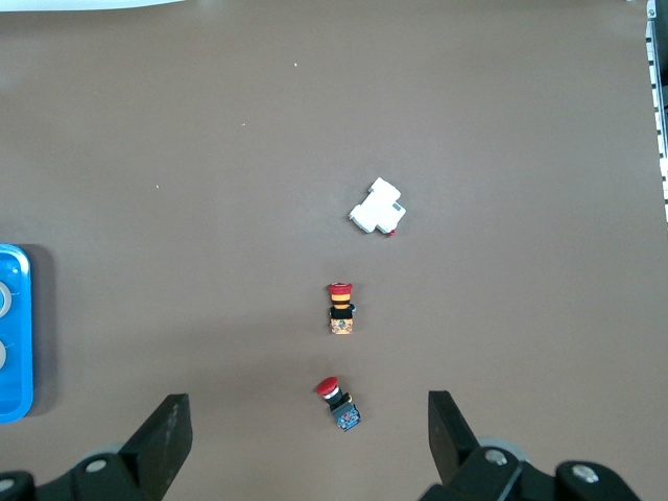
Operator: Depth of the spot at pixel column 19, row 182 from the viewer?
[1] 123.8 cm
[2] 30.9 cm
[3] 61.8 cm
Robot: [3] 61.8 cm
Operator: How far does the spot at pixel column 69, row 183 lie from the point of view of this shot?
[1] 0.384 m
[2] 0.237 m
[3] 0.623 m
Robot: [3] 0.623 m
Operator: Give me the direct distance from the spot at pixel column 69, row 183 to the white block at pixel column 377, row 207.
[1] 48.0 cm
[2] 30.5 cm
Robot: [1] 48.0 cm
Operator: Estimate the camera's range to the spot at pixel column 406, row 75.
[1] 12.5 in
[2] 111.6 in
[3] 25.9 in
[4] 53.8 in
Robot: [3] 25.9 in
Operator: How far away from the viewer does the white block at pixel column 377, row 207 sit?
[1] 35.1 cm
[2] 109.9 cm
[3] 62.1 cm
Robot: [3] 62.1 cm
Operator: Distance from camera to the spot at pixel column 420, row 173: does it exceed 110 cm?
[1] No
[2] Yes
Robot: [1] No
